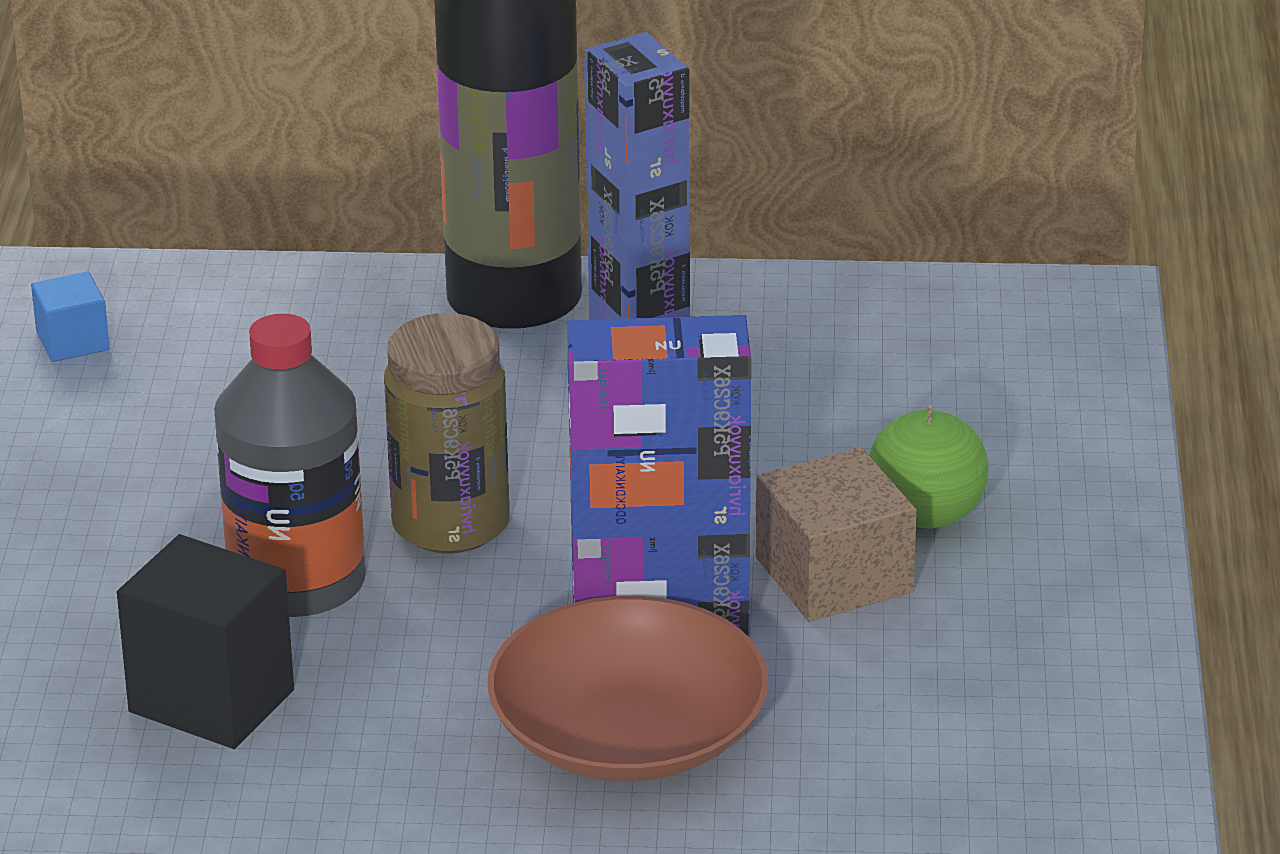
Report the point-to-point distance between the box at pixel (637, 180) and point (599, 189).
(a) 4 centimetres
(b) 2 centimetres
(a) 4 centimetres
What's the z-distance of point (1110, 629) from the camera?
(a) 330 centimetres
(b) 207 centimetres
(b) 207 centimetres
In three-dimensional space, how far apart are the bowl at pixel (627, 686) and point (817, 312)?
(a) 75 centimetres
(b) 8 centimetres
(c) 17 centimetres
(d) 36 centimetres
(d) 36 centimetres
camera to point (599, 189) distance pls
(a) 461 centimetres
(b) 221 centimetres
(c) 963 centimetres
(b) 221 centimetres
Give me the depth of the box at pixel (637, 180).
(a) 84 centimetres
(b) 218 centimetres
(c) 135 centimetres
(b) 218 centimetres
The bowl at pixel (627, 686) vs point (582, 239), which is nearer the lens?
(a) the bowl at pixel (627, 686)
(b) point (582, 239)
(a) the bowl at pixel (627, 686)
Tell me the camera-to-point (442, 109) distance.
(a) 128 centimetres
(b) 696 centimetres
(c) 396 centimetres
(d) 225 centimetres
(d) 225 centimetres
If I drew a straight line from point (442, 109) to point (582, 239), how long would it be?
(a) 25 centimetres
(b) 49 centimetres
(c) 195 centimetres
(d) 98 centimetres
(b) 49 centimetres
